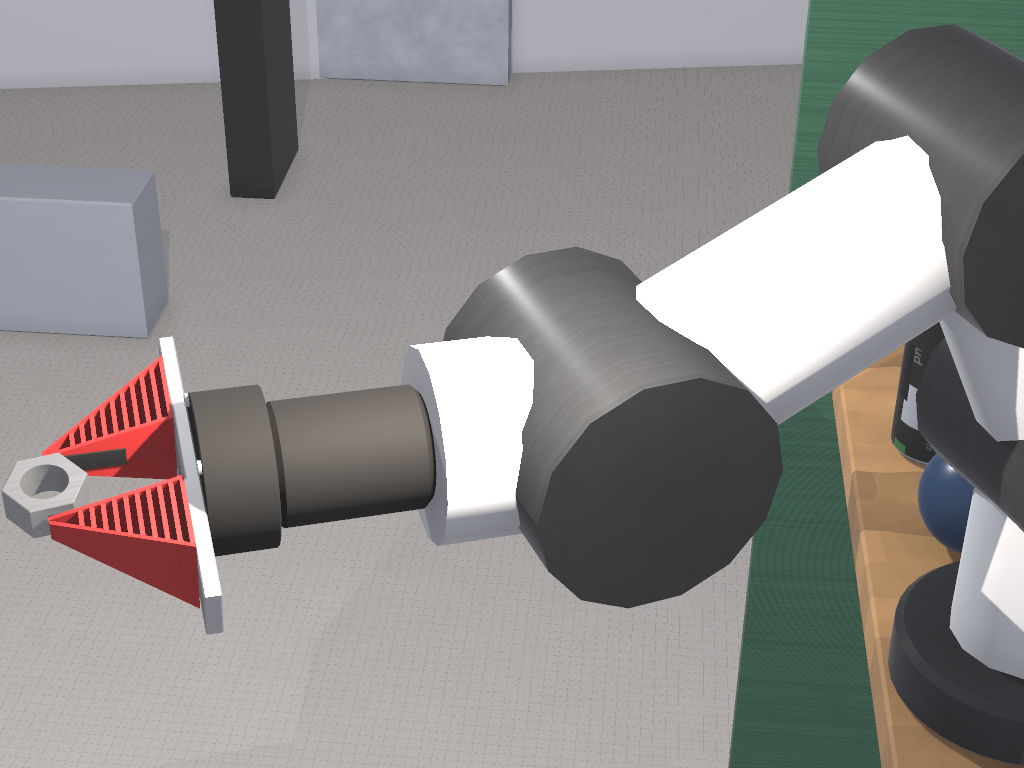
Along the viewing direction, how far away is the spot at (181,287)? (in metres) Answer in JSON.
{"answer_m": 3.0}
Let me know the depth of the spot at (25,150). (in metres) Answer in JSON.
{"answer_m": 3.5}
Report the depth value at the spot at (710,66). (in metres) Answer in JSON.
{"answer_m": 3.9}
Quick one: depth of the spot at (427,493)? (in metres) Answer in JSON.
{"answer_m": 0.6}
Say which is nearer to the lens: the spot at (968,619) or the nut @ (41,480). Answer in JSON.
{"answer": "nut @ (41,480)"}
